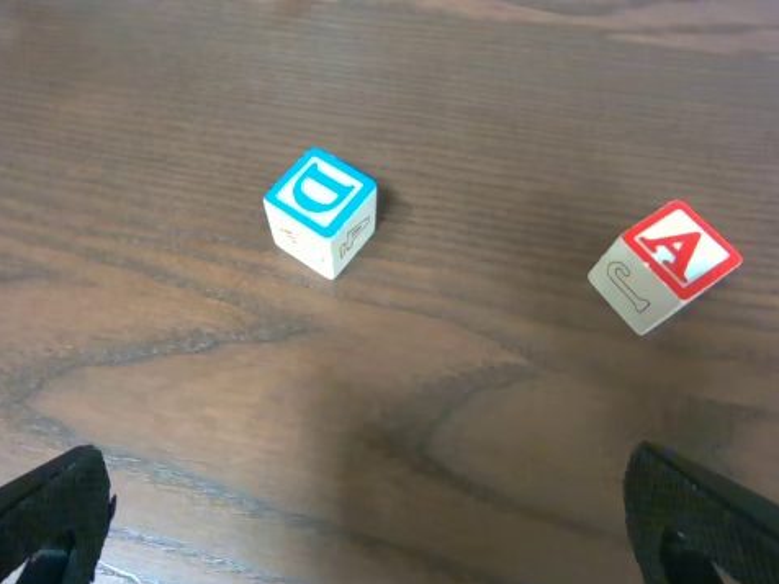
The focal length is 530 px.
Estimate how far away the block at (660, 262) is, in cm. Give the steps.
Physical span ≈ 3.0 cm
Opposite edges: (633, 225), (690, 301)
Apparent span = √((690 − 633)² + (301 − 225)²) = 95 px
Distance from the camera = focal length × physical span / apparent span = 530 × 3.0 / 95 = 16.7 cm
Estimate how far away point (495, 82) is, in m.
0.24
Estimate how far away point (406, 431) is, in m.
0.17
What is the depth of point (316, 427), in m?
0.18
